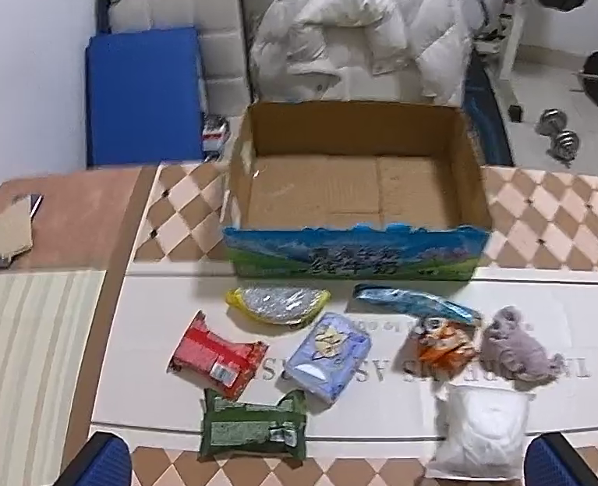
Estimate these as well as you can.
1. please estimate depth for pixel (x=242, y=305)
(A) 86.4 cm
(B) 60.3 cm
(B) 60.3 cm
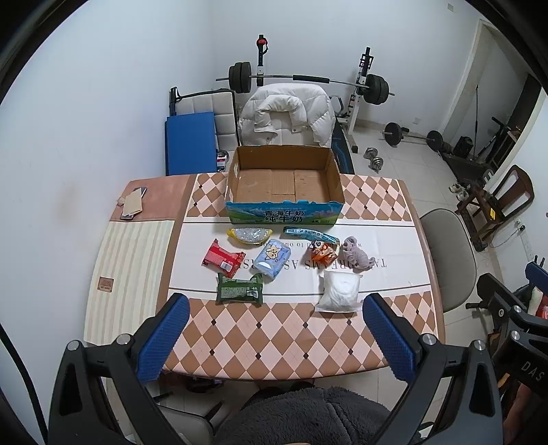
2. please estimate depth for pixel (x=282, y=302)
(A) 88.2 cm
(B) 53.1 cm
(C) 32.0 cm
(B) 53.1 cm
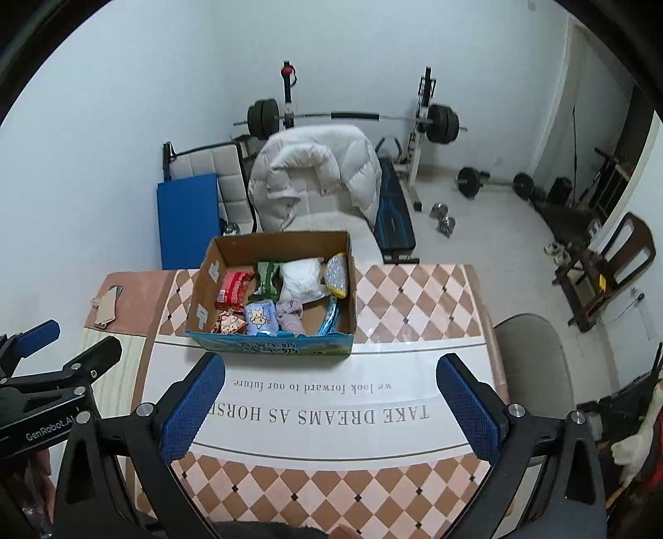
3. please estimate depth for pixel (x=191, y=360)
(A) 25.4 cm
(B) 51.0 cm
(B) 51.0 cm
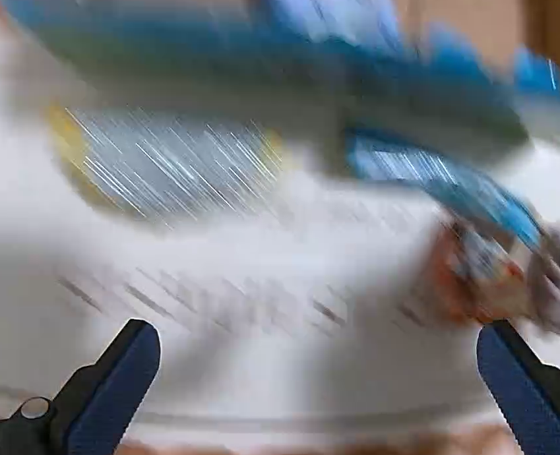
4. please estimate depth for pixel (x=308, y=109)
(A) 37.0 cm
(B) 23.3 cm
(B) 23.3 cm
